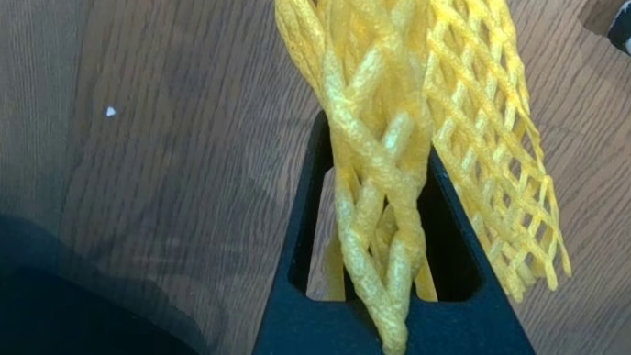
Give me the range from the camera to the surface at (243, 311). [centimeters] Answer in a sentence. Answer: The estimated depth of the surface at (243, 311) from the camera is 54.1 cm.
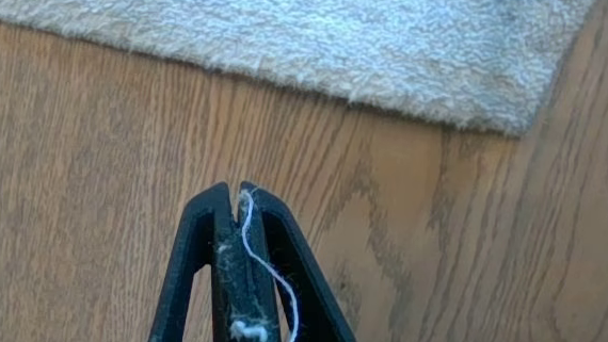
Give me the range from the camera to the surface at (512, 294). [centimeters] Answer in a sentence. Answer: The estimated depth of the surface at (512, 294) from the camera is 50.3 cm.
